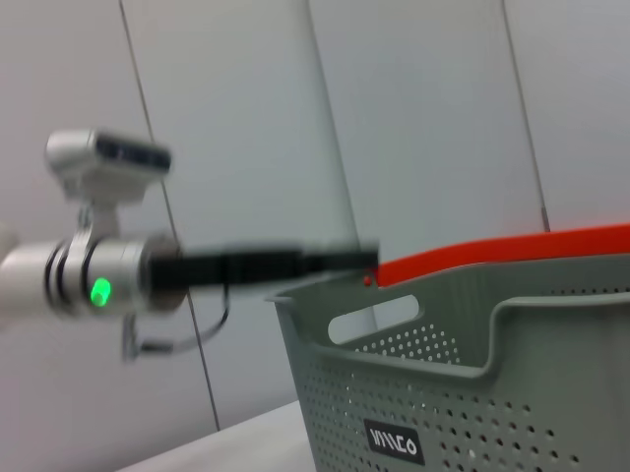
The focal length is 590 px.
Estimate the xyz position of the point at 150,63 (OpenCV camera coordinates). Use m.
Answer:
(-0.236, -0.244, 0.830)

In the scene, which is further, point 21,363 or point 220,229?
point 220,229

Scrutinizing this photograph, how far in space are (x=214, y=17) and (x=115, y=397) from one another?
550 mm

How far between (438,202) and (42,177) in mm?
500

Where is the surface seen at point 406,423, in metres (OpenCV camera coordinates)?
(0.051, 0.111, 0.360)

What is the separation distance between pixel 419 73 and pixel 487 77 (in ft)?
0.379

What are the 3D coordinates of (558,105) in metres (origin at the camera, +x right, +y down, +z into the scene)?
(0.213, -0.121, 0.540)

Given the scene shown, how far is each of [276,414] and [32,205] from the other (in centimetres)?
42.2

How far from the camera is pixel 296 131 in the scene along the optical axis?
91.5 centimetres

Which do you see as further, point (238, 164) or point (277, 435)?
point (238, 164)

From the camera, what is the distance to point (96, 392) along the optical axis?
2.581 feet

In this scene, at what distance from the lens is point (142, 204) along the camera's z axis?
820mm

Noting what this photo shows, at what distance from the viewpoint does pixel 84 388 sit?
0.780m

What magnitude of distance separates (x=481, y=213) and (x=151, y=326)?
465mm

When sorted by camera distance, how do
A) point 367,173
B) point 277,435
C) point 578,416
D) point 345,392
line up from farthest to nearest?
point 367,173, point 277,435, point 345,392, point 578,416

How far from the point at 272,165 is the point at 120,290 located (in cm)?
48.6

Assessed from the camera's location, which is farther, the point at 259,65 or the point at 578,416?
the point at 259,65

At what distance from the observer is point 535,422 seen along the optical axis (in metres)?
0.281

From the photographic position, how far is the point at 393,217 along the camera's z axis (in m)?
0.821

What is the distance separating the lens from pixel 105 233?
479 millimetres

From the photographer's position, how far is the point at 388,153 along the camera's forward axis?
0.800 meters

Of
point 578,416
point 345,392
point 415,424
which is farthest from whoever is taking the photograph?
point 345,392

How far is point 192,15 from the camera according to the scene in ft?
2.812
